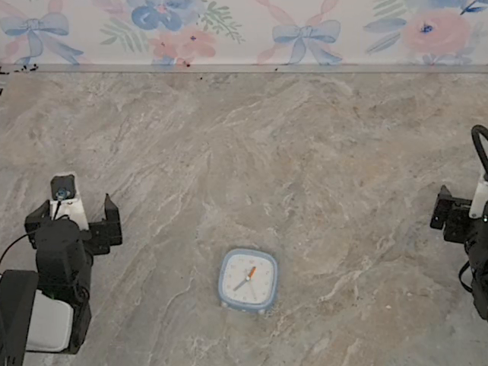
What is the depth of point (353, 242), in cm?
98.2
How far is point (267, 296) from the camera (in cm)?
88.4
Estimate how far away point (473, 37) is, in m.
1.22
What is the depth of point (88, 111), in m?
1.16
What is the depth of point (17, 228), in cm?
99.4
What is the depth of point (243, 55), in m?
1.25
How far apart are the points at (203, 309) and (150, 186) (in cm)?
25.5
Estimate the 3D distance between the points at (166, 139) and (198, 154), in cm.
7.7
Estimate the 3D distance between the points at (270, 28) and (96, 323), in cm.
67.1
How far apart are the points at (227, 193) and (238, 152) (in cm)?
9.7
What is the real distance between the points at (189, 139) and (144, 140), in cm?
9.0
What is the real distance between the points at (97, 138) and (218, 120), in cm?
24.3
